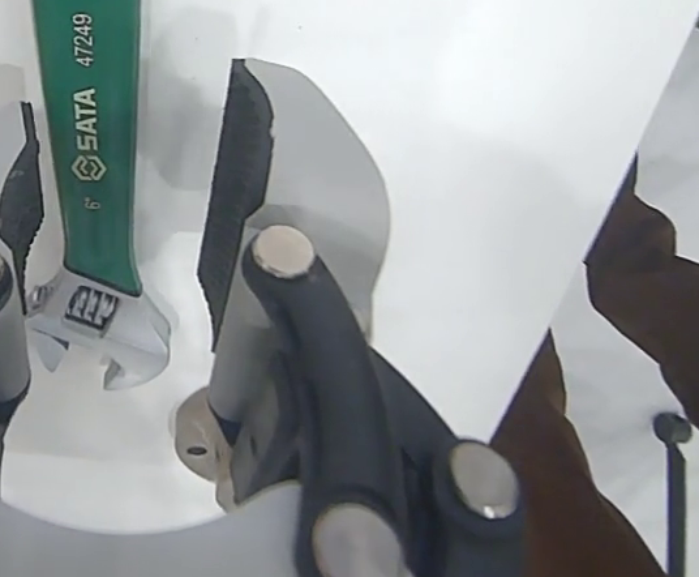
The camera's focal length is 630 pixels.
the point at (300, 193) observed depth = 9.6 cm.
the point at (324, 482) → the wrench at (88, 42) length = 8.3 cm.
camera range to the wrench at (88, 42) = 10.3 cm.
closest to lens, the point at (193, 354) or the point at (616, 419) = The point at (193, 354).
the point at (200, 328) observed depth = 18.1 cm.
